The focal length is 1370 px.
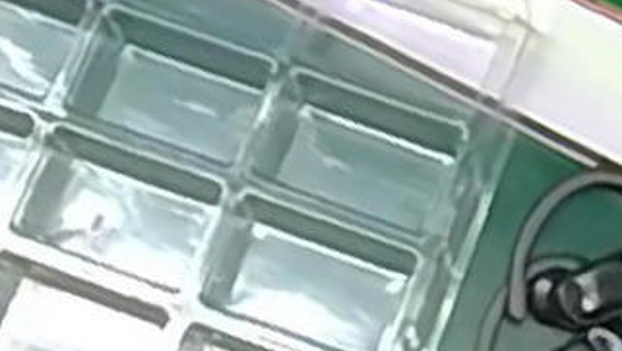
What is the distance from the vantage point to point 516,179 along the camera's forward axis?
39.2 centimetres

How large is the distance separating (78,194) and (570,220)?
0.142 metres

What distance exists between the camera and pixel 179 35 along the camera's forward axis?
420mm

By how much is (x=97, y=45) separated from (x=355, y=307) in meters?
0.108

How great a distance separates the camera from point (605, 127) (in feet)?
1.298

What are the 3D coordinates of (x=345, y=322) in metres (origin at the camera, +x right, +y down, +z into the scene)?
(0.010, 0.041, 0.382)

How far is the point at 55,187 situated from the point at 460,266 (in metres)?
0.120

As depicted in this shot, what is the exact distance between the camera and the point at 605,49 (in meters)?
0.400

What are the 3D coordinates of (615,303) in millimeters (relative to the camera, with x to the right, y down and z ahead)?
(84, 35, 375)

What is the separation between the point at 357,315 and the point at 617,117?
96 mm

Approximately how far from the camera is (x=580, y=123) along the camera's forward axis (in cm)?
39.7

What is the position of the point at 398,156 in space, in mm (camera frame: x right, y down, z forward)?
(26, -6, 402)

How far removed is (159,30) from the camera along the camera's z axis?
16.47 inches

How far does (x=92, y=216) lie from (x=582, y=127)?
0.145 metres

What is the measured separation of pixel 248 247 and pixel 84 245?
47 mm

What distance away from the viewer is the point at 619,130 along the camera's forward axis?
39.5cm

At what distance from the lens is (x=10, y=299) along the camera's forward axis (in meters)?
0.395

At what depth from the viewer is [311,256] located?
39.1 centimetres
